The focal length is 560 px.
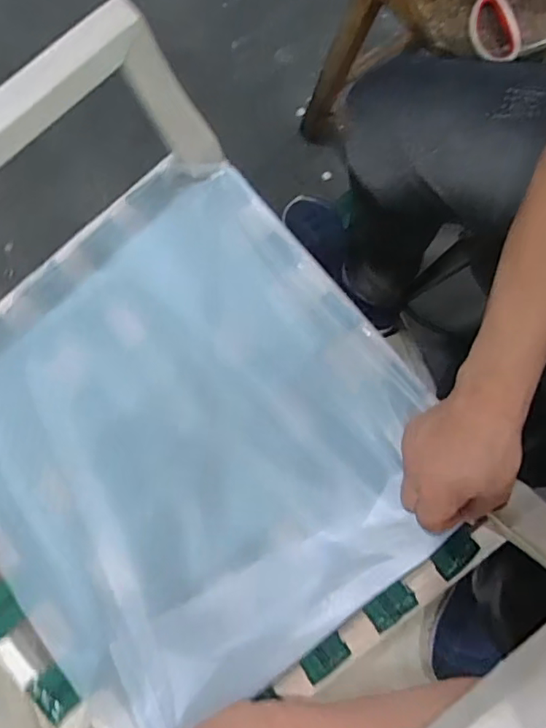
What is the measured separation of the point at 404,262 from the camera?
0.728 m

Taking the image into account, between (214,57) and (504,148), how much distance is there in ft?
2.548

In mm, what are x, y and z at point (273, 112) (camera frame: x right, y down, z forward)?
(2, -523, 1108)

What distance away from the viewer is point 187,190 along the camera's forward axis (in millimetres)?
583

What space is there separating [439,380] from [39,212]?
2.586 feet

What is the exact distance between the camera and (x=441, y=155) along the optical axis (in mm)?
485

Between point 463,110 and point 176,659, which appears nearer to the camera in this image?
point 463,110

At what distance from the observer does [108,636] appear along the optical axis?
1.788 ft

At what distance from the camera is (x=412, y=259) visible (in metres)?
0.718

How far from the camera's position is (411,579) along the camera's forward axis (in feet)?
1.764

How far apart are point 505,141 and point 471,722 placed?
43.4 centimetres

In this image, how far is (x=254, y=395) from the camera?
1.836 ft

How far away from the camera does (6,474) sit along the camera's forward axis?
567 mm

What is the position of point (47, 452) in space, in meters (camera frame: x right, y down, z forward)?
(-0.222, 0.085, 0.564)

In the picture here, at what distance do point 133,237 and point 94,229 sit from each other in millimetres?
44

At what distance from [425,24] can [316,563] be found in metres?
0.585

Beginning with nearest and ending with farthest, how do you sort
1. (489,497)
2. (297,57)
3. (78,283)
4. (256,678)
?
(489,497) → (256,678) → (78,283) → (297,57)

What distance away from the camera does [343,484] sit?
1.795 feet

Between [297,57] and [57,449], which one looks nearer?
[57,449]

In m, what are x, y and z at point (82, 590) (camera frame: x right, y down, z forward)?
(-0.179, 0.211, 0.551)

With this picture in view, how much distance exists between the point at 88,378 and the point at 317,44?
32.86 inches

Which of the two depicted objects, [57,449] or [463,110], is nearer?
[463,110]

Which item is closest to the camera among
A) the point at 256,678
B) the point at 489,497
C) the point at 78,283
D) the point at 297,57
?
the point at 489,497
